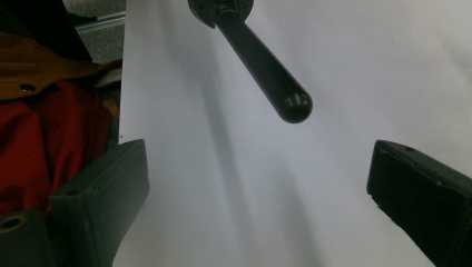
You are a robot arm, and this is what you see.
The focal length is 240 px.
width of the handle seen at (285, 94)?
0.011 m
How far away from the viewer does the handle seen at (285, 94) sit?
0.080 m
